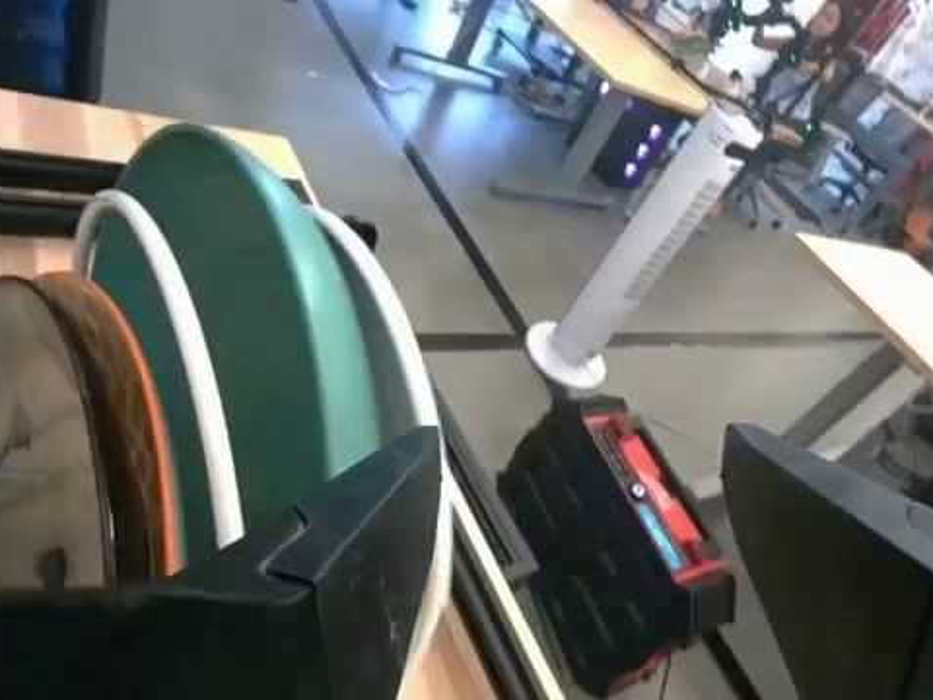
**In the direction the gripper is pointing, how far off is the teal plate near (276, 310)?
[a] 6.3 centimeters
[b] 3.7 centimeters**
a

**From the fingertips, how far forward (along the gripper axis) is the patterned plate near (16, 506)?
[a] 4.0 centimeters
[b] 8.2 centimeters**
b

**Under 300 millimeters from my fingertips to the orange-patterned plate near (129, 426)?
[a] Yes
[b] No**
a

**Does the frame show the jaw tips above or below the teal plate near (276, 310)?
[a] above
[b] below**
b

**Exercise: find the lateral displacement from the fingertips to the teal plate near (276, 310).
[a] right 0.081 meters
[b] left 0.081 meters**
b

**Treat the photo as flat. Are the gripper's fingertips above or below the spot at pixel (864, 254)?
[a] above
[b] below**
b

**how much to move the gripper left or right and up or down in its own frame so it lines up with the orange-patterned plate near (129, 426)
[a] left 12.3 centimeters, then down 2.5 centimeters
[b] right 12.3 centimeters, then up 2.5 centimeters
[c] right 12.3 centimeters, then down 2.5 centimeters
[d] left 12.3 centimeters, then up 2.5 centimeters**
a

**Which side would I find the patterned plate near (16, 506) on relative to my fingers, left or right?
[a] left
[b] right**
a

